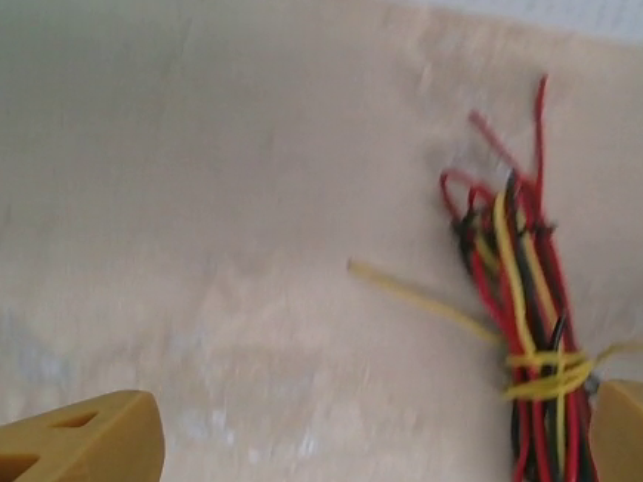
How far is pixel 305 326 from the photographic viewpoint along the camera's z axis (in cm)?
24.8

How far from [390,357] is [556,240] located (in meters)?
0.109

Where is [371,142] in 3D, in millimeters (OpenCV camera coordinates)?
(24, -47, 270)

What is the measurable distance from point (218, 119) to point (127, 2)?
64mm

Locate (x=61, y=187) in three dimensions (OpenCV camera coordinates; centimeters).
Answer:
(-10.1, -2.1, 23.2)

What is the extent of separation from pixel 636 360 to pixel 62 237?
27.7 centimetres

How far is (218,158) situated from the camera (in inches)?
9.84

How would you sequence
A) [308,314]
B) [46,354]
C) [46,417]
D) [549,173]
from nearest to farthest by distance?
1. [46,417]
2. [46,354]
3. [308,314]
4. [549,173]

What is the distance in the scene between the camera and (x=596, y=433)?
0.092 metres

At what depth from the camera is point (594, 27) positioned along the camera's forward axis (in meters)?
0.292

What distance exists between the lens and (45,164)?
0.232 meters

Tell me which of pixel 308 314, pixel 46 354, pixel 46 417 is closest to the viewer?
pixel 46 417

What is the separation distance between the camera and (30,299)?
223mm

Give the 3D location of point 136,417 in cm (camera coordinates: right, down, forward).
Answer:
(-2.8, 2.7, 9.2)

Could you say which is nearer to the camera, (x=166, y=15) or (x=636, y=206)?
(x=166, y=15)

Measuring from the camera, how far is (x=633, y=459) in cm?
8.0

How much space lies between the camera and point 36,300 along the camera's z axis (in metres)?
0.224

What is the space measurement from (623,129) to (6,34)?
0.310 m

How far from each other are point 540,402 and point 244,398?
0.122 meters

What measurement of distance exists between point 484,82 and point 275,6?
0.372 ft

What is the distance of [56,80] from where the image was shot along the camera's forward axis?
0.238 meters

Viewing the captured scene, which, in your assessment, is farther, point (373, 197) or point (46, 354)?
point (373, 197)

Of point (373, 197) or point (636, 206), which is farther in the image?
point (636, 206)
